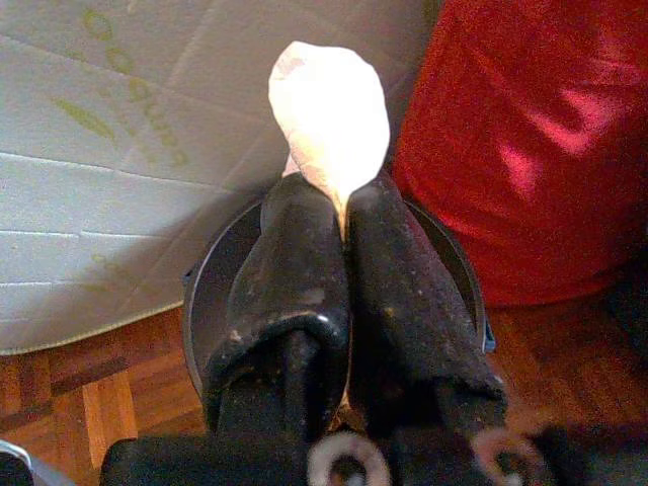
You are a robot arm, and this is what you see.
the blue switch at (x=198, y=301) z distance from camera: Not in view.
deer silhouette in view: 0.
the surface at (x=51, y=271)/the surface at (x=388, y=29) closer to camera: The surface at (x=388, y=29).
